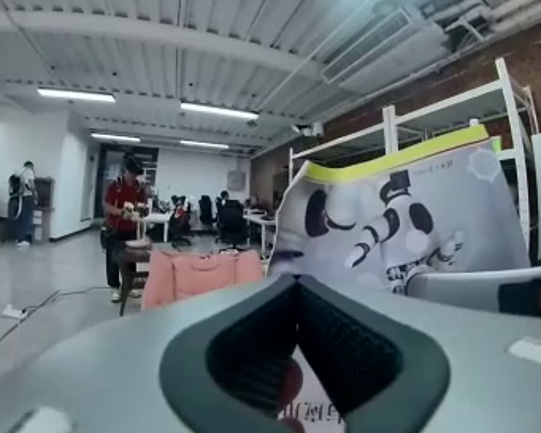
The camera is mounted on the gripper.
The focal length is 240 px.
Give an estimate of the distance between the point at pixel 405,221 and the point at 94,175. Use meters.
Answer:
7.22m
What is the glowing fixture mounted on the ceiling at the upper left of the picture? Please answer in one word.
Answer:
Light
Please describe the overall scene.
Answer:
The photograph shows a spacious indoor workspace with a white ceiling, bright overhead lights, and desks and chairs in the background. A person in a red top stands to the left, and another person is near the far left edge. In the foreground, dark gripper fingers extend over a pale grey surface, with a pink item and a large printed sheet showing a robot beyond them.
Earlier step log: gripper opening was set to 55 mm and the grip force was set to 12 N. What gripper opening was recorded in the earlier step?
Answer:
55 mm
So how far away from us is the point at 161,57 in this picture? Use meters.
Answer:
2.54m
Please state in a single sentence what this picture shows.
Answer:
The picture shows a gripper above a grey surface in an open office, with a pink item, a large printed poster, white shelving, and people in the background.
How far does the camera sit from the point at pixel 405,221? Use meters.
Answer:
0.15m
The point at 226,81 vs the point at 300,13: is the first one nearer the camera?
Answer:
No
